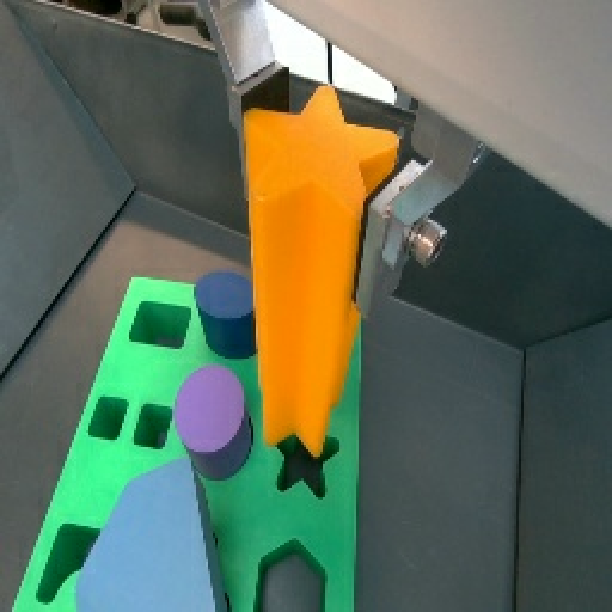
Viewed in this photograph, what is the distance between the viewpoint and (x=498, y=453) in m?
0.351

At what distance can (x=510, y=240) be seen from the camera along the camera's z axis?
34.9 centimetres

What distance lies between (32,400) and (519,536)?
1.510 feet

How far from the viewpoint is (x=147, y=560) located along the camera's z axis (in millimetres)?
174

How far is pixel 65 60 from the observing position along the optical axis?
0.439 metres

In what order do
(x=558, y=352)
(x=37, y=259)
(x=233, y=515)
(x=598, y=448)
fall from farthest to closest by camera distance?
(x=37, y=259) > (x=558, y=352) > (x=598, y=448) > (x=233, y=515)

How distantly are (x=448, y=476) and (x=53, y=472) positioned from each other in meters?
0.360

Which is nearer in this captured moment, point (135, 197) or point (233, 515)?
point (233, 515)

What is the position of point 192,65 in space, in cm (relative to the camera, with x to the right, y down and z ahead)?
(-11.1, -18.8, 38.6)

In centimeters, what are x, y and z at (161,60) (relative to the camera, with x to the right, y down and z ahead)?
(-14.7, -19.7, 39.6)

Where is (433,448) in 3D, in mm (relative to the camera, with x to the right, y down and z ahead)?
(128, 101, 352)

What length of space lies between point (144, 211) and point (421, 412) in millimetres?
376

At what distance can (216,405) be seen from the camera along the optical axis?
262mm

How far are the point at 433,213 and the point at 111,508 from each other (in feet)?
1.117

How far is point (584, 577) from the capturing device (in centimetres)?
27.1

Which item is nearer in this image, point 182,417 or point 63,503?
point 182,417

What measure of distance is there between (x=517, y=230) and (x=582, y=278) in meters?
0.067

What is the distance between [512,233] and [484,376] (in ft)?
0.373

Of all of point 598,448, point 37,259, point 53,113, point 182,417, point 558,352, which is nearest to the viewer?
point 182,417

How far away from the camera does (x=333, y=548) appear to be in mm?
268

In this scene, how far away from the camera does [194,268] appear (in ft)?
1.431

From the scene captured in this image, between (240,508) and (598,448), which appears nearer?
(240,508)

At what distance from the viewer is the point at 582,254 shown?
0.329 m
